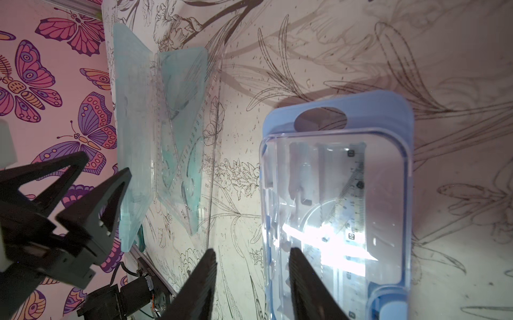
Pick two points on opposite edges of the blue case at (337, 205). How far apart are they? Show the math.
Actual span ≈ 10.5 cm
Edges: (262, 205), (411, 205)
Apparent span = 411 - 262 = 149 px
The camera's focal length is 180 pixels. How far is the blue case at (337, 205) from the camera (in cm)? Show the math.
Depth = focal length * actual span / apparent span = 180 * 10.5 / 149 = 12.7 cm
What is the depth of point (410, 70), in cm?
10.4
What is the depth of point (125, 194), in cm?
21.2
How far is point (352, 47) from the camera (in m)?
0.122
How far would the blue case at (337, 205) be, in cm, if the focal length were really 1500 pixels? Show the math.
Depth = focal length * actual span / apparent span = 1500 * 10.5 / 149 = 105.7 cm
